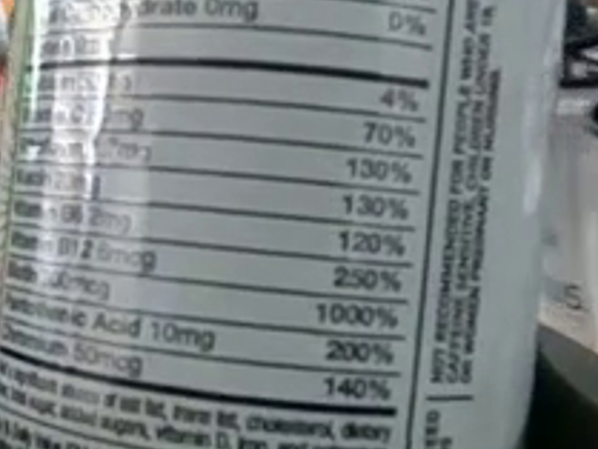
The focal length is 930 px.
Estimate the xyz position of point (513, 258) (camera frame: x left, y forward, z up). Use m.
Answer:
(-0.016, 0.077, -0.003)

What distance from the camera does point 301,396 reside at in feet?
0.225

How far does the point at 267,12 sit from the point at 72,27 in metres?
0.016

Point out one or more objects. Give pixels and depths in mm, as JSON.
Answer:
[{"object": "white nutrition label", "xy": [253, 284], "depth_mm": 68}]

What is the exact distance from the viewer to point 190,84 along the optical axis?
6.8 cm

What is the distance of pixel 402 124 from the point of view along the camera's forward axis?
0.070m

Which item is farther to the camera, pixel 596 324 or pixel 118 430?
pixel 596 324

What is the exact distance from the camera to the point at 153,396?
6.8cm

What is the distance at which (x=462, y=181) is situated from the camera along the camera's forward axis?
2.85 inches

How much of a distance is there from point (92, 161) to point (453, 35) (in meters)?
0.029

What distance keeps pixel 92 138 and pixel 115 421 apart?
2.2cm

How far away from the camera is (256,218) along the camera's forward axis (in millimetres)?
68

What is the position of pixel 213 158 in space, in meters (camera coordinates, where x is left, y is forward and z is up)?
(0.006, 0.068, 0.005)

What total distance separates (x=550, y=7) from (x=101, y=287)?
0.138 ft

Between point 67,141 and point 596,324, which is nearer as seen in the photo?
point 67,141

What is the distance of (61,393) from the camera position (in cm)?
7.1

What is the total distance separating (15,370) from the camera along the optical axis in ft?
0.244
